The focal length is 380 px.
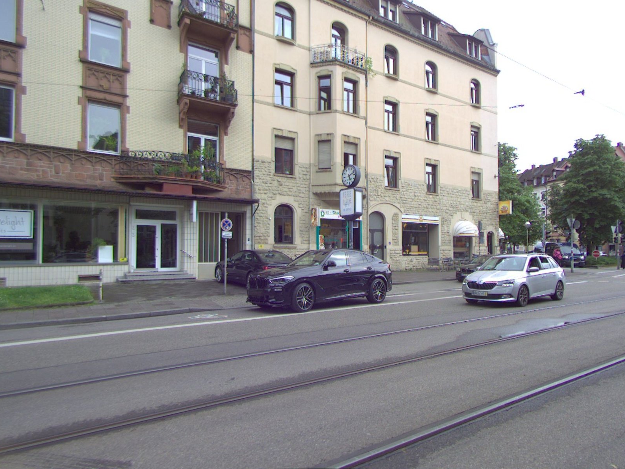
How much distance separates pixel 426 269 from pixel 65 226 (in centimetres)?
2017

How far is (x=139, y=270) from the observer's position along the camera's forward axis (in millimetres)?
16170

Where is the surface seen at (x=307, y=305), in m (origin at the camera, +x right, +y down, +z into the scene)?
(-0.13, 1.87, 10.49)

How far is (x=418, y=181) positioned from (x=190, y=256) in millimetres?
15764

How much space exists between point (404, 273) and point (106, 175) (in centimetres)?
1491

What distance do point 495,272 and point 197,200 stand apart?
12.8 m

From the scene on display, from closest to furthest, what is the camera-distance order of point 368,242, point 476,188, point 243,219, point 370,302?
point 370,302 → point 243,219 → point 368,242 → point 476,188

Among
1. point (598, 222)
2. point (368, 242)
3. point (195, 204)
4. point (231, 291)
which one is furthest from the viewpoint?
point (598, 222)

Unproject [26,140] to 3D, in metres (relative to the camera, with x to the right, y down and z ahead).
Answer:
(-10.51, -3.31, 14.51)

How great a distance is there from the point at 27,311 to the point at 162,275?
22.0 ft

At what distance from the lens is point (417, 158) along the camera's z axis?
84.6ft

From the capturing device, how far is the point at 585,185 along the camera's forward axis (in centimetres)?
4174

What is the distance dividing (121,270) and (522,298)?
14.7 meters

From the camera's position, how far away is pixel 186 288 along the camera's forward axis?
44.6ft

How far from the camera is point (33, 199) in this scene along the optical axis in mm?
15138

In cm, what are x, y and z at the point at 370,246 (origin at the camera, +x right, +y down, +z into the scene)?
(360, 70, 2362)

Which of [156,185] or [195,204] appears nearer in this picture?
[156,185]

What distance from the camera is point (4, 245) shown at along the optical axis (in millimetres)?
14031

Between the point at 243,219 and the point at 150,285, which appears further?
the point at 243,219

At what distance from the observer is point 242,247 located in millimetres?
18994

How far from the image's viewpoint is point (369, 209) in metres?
23.4

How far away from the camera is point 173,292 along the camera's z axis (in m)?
12.8

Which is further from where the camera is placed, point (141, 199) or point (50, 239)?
point (50, 239)
